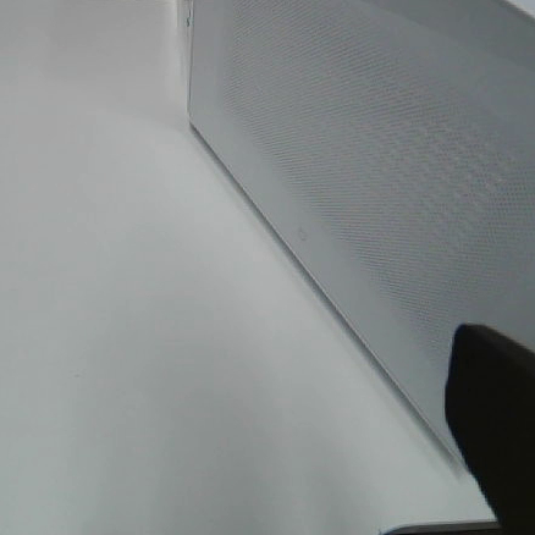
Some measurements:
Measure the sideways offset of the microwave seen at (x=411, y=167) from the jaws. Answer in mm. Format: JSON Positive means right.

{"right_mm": 104}

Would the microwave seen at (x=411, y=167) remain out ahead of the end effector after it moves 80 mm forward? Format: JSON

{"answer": true}

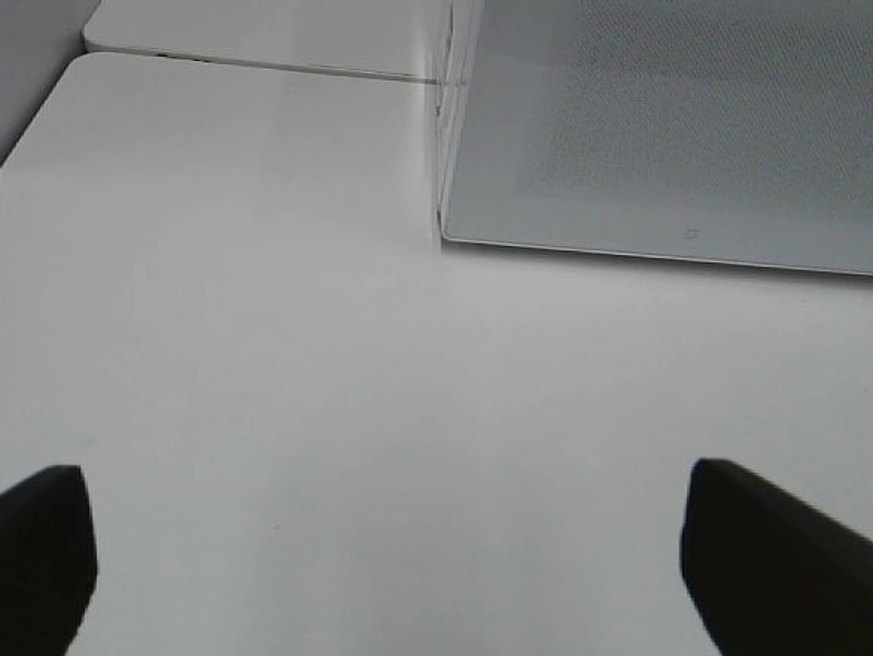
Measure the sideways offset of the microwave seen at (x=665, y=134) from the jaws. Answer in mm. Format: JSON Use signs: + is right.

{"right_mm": 164}

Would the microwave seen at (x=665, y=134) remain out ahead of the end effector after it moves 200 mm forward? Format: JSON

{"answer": true}

